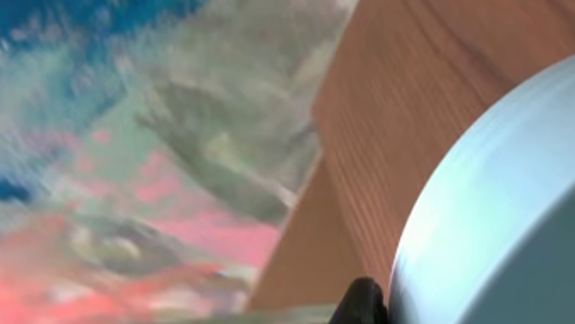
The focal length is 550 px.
Between point (311, 89) and point (416, 299), the greater distance from the camera belongs to point (311, 89).
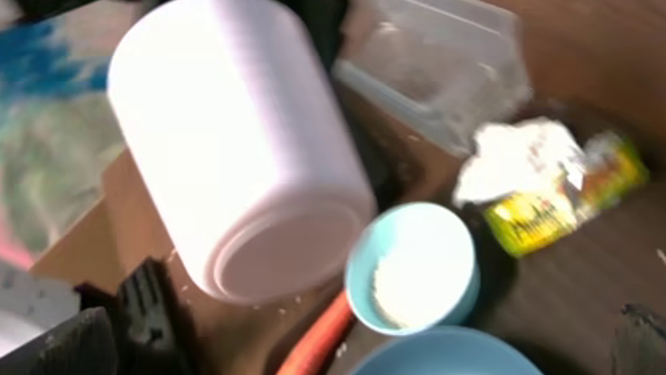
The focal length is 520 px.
Between point (355, 48) and point (598, 78), the greater distance from the camera belongs to point (355, 48).
